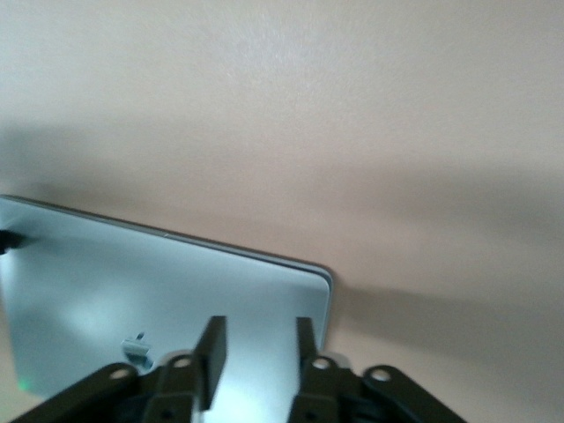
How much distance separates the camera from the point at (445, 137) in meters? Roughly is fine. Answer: 0.19
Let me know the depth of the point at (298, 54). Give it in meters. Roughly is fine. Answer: 0.20
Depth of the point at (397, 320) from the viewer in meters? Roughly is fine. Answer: 0.23
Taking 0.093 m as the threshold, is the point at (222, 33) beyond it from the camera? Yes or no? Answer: yes
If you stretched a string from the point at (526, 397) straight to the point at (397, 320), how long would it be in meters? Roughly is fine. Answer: 0.09
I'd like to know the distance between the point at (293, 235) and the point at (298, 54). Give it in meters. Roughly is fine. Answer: 0.11
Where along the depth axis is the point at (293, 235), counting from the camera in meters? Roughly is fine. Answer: 0.23
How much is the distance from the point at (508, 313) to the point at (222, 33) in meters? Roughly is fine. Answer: 0.24
